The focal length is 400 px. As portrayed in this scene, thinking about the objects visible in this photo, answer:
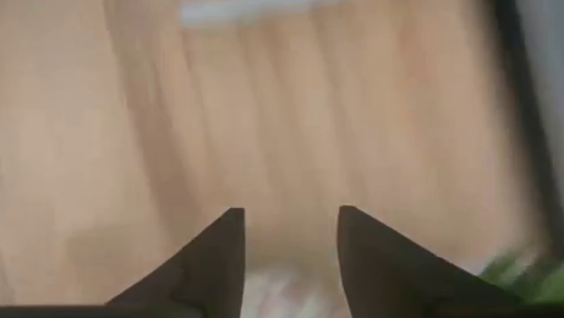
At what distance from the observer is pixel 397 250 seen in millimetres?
81

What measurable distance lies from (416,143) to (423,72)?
54mm

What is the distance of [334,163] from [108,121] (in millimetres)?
166

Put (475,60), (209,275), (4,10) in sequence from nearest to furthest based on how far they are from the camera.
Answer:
(209,275)
(4,10)
(475,60)

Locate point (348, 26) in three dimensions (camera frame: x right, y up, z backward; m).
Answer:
(0.048, 0.098, -0.298)

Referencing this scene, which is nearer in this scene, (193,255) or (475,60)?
(193,255)

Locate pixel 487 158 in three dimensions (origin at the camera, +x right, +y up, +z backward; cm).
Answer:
(15.6, 0.0, -31.3)

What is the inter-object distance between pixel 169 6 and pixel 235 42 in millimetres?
53

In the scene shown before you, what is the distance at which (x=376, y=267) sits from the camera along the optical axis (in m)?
0.082

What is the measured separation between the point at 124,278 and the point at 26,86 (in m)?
0.152

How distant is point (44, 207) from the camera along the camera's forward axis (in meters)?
0.270

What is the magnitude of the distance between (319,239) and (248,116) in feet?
0.340

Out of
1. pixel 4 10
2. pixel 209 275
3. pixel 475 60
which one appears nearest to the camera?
pixel 209 275

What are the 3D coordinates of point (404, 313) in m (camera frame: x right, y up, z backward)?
(0.021, -0.027, -0.071)

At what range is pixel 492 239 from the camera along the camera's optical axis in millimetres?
313

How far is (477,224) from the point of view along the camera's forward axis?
312 mm

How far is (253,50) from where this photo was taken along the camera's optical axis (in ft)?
0.948

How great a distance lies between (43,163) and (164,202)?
89 mm

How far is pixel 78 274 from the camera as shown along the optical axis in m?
0.273

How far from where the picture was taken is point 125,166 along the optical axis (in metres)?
0.277

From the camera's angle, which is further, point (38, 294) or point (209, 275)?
point (38, 294)

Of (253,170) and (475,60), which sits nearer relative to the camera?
(253,170)

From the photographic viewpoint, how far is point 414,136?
305 mm
